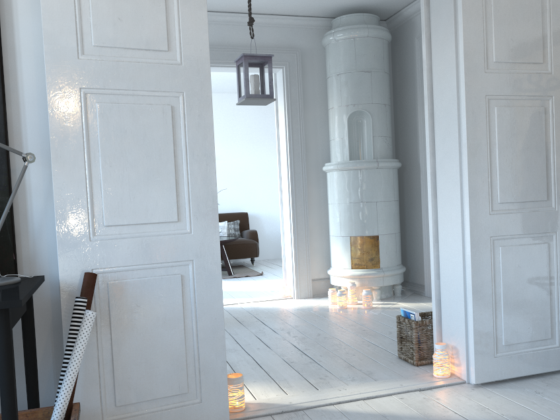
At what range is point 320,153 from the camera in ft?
19.8

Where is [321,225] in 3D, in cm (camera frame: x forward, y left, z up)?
(603, -43, -16)

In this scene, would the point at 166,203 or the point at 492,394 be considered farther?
the point at 492,394

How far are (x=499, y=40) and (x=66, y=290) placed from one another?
2376 mm

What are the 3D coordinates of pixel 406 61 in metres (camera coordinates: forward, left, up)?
(5.93, -1.28, 1.50)

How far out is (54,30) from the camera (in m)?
2.31

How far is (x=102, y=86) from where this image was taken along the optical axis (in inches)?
93.8

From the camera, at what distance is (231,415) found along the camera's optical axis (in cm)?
274

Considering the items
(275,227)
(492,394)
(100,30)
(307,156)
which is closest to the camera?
(100,30)

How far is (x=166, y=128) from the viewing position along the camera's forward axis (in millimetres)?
2491

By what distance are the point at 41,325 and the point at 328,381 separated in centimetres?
153

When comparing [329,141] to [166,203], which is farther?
[329,141]

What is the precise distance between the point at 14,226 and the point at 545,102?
8.65ft

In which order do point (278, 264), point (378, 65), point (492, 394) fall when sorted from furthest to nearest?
point (278, 264) → point (378, 65) → point (492, 394)

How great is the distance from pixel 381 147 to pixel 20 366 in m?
3.96

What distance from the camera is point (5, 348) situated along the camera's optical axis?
174 centimetres

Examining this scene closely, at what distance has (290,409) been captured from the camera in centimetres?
278

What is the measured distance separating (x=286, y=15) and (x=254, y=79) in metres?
2.00

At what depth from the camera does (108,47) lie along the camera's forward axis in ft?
7.87

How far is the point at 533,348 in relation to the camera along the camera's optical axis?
10.0ft

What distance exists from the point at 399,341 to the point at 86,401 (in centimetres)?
194

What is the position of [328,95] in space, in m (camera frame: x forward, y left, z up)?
(5.78, -0.48, 1.12)

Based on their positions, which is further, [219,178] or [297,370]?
[219,178]
